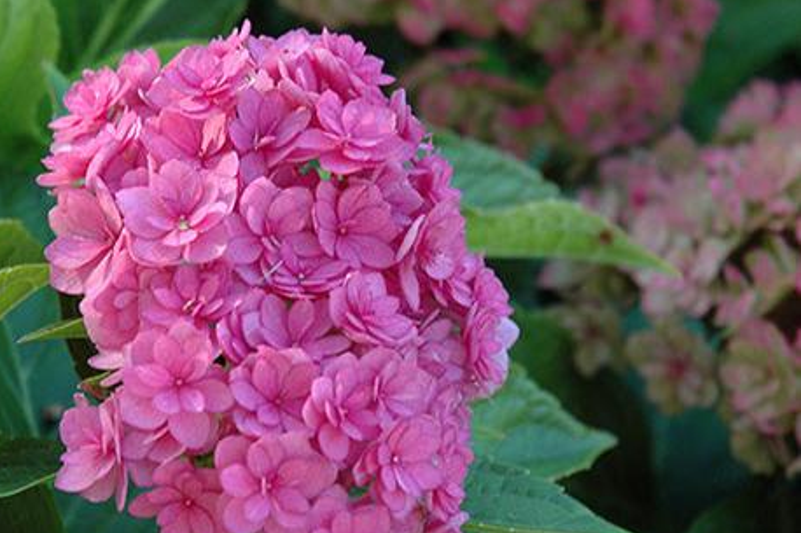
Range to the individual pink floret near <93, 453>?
679mm
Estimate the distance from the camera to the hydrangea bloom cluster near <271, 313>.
683mm
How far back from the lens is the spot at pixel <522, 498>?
732mm
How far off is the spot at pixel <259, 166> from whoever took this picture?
703mm
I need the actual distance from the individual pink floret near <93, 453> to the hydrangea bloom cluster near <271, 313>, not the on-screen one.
63mm
